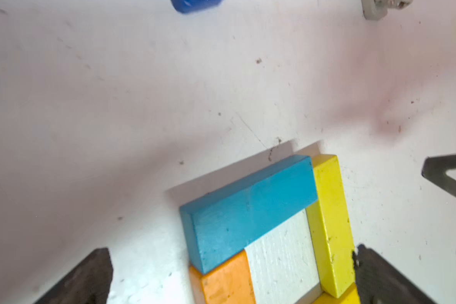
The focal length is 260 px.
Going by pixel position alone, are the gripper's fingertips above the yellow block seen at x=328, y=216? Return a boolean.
False
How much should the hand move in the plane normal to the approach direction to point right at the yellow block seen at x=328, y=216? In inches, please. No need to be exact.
right by 3 and down by 2
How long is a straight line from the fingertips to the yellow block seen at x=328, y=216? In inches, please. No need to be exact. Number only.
4
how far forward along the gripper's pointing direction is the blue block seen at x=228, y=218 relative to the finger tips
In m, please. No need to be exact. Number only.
0.03
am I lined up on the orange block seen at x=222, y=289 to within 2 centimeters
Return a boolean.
False
